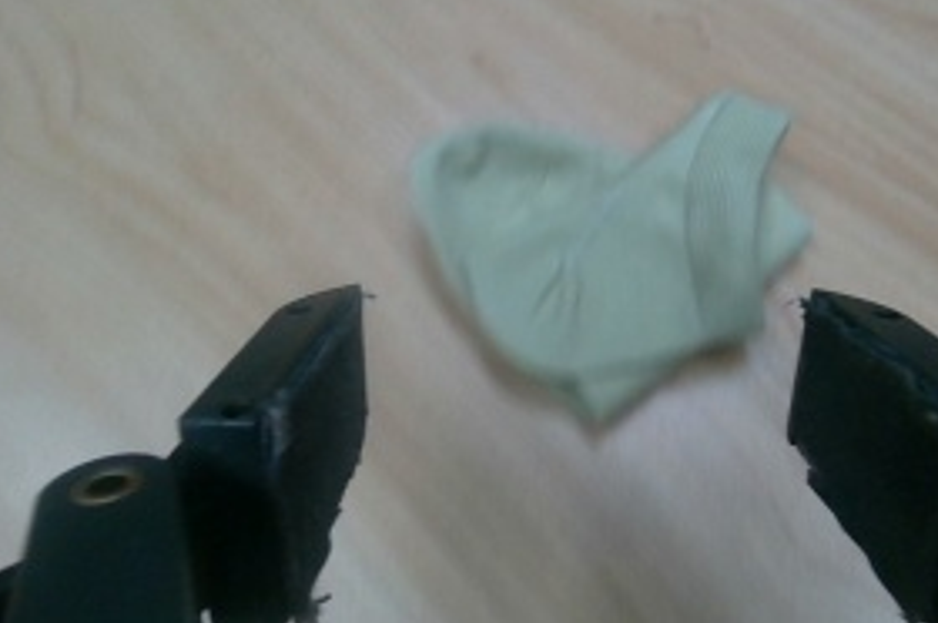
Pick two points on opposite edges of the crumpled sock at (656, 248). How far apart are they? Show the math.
True size ≈ 9.5 cm
Opposite edges: (457, 291), (804, 218)
Size in the image = √((804 - 457)² + (291 - 218)²) = 355 px
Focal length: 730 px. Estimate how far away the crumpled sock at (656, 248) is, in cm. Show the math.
Distance from the camera = focal length × true size / size in the image = 730 × 9.5 / 355 = 19.5 cm
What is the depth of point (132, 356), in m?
0.194
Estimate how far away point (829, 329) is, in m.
0.091
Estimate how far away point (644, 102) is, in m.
0.226
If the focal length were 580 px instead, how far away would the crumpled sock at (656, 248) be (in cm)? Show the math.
Distance from the camera = focal length × true size / size in the image = 580 × 9.5 / 355 = 15.5 cm
